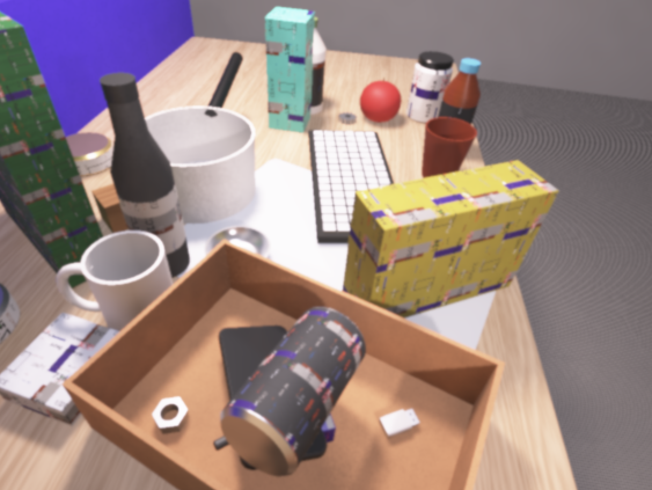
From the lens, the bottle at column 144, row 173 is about 42 centimetres away.
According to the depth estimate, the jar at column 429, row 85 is 81 centimetres from the camera.
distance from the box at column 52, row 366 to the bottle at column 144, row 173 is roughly 20 centimetres
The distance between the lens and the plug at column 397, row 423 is 39 centimetres.
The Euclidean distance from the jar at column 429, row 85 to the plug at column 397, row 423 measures 64 centimetres.
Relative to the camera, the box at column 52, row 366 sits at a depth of 39 centimetres.
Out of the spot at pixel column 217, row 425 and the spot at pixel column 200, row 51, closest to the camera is the spot at pixel column 217, row 425.
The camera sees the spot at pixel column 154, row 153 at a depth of 42 centimetres.
